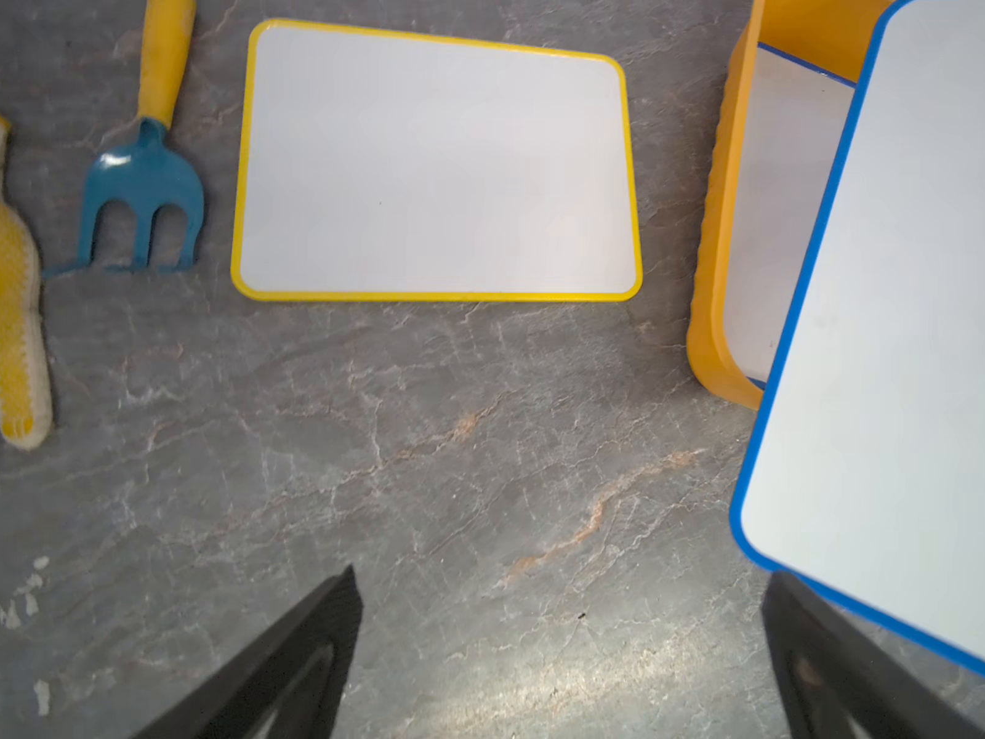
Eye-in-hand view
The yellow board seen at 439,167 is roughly 8 inches across.
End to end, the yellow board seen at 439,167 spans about 12 inches.
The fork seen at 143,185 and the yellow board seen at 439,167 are 8 inches apart.
